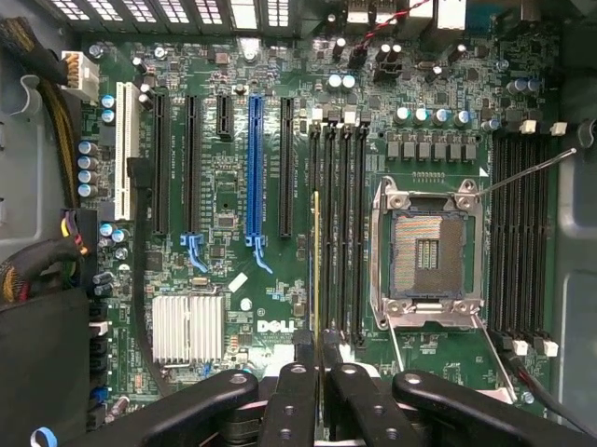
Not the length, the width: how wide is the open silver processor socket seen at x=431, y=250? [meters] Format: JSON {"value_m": 0.078}
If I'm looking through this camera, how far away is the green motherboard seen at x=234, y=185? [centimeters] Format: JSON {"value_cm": 24.4}
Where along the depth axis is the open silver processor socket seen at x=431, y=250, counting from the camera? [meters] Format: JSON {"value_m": 0.248}
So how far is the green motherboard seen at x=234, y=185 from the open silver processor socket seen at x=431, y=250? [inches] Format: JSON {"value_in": 5.5}
